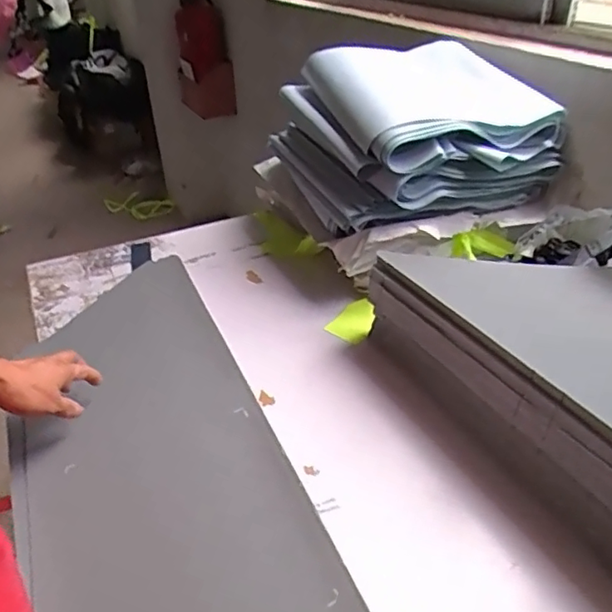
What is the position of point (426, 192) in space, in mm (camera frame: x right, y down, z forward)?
(185, -173, 872)

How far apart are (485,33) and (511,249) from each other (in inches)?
19.79

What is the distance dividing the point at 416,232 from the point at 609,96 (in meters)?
0.351

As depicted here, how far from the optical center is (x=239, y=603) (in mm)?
506

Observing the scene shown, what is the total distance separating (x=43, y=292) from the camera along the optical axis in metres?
0.970

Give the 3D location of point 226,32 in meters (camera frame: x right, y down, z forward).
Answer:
(-0.274, -0.942, 1.968)

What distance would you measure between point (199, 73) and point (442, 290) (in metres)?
1.611

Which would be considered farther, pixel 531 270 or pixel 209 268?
pixel 209 268

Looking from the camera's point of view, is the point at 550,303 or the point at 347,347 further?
the point at 347,347

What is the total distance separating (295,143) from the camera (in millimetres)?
1033

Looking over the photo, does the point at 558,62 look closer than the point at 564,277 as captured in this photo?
No

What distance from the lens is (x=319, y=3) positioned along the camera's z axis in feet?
5.238

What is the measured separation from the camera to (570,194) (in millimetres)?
992

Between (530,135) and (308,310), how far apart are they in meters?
0.453

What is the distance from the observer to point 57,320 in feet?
2.945

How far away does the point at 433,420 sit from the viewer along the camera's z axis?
0.728 meters

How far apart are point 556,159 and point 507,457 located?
54.5cm

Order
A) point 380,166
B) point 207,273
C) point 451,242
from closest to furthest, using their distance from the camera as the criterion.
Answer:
1. point 380,166
2. point 451,242
3. point 207,273

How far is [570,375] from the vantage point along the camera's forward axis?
2.434ft

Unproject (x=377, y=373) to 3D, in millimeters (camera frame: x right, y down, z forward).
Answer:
(99, 94, 796)

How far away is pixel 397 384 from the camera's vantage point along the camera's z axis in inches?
30.48

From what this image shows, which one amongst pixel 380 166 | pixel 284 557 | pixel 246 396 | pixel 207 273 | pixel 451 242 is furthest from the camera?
pixel 207 273

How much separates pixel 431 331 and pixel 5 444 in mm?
513
